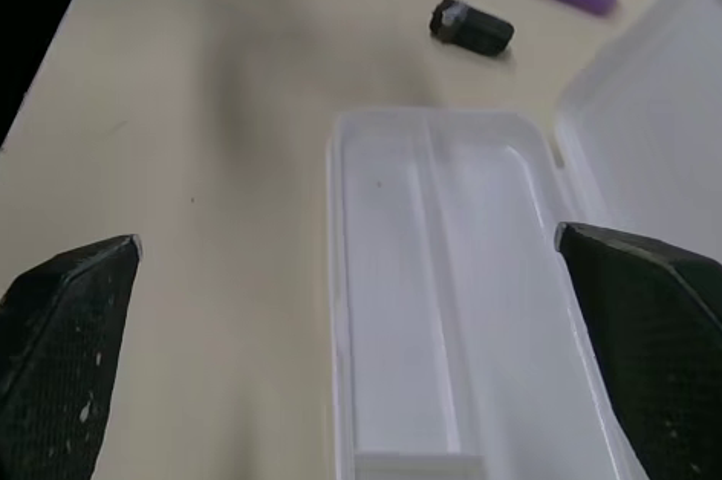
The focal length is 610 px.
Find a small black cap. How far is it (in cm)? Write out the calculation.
Position in the image: (473, 25)
Edge pixels: (433, 14), (506, 45)
Span in pixels = sqrt((506 - 433)^2 + (45 - 14)^2) = 79 px
True span: about 3.8 cm
Depth = focal length * true span / span in pixels = 610 * 3.8 / 79 = 29.3 cm
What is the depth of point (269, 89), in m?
0.273
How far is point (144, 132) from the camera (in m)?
0.254
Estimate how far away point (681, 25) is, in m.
0.199
